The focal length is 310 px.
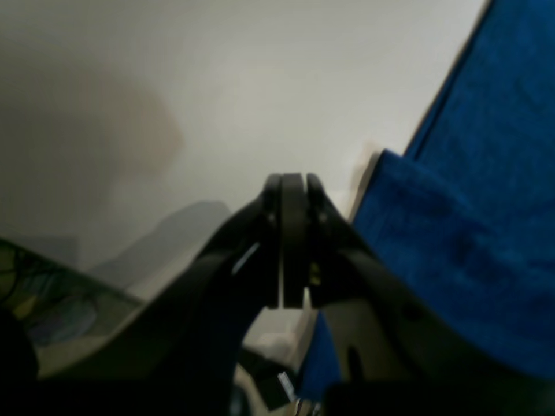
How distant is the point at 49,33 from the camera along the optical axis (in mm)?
166

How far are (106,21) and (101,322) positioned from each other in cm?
88.5

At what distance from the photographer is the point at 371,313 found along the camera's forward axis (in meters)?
0.064

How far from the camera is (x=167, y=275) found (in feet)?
0.537

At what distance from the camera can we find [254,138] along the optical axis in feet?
0.554

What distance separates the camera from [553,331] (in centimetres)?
17.4

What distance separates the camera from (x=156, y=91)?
16.7 cm

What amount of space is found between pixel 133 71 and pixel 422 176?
16.3 centimetres

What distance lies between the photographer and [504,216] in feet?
0.577

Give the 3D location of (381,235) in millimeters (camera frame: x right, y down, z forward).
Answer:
(57, 15, 169)

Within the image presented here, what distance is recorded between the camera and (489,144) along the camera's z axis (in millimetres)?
177

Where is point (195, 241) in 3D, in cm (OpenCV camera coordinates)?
(-4.2, 1.8, 16.5)

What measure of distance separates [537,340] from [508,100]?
14.2 cm

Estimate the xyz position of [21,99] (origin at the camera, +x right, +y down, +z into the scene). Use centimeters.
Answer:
(-13.0, -5.5, 16.3)

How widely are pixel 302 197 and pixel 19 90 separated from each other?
16.1 centimetres

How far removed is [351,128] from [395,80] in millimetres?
38

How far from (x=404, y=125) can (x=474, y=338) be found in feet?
0.417

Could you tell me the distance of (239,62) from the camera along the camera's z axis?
0.557 feet
